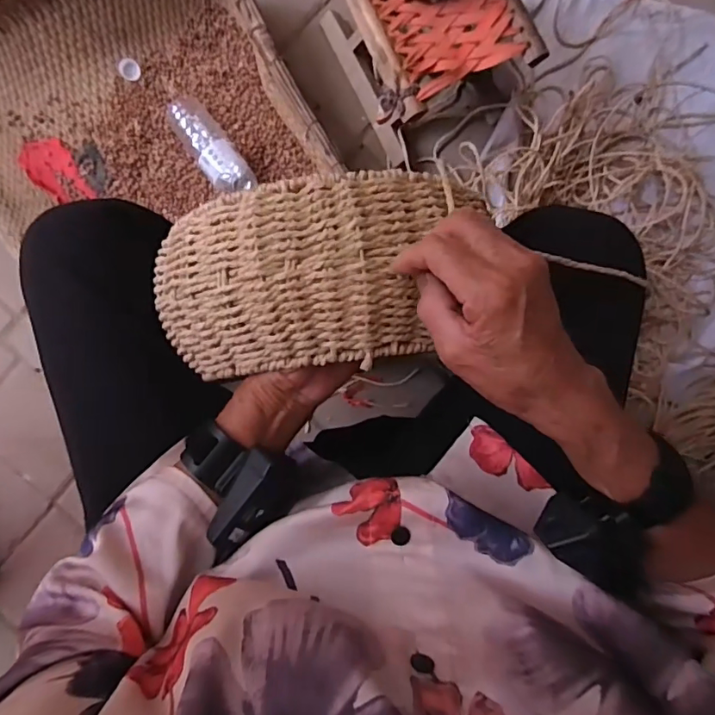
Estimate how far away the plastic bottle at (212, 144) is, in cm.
83.0
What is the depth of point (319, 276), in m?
0.322
